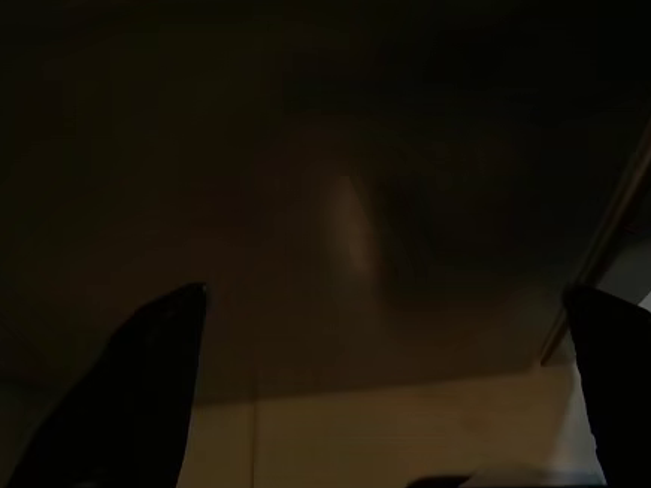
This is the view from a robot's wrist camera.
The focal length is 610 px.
[request] From the camera, how far is pixel column 211, row 484?
[reply] 707 mm.
[request] What depth would a depth sensor at the camera report for pixel column 475, row 421?
[reply] 669 mm.
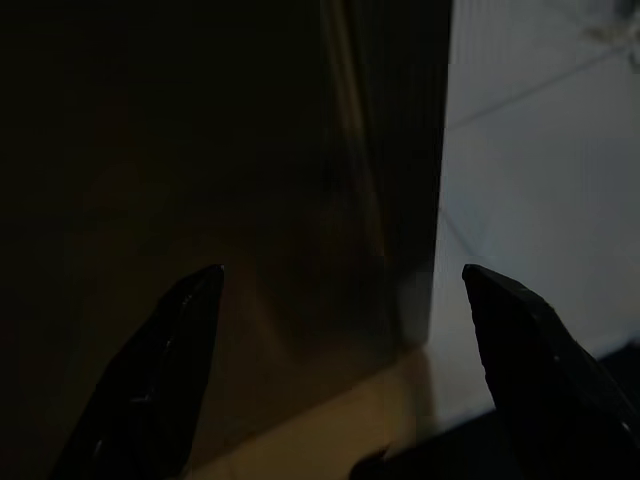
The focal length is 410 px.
[request] From the camera, how far is pixel column 600, row 110?
[reply] 877 mm.
[request] What depth would a depth sensor at the camera report for pixel column 568, row 358?
[reply] 72 mm.
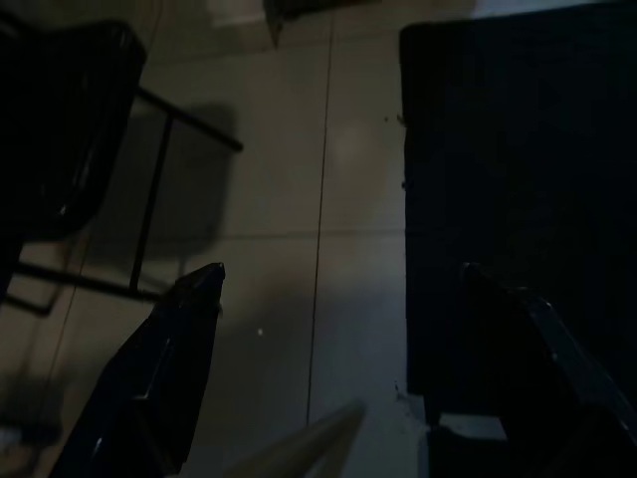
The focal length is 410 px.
[request] From the camera, how far is pixel column 532, row 119?
[reply] 851 mm.
[request] What depth would a depth sensor at the camera report for pixel column 235, row 23?
[reply] 1004 mm.
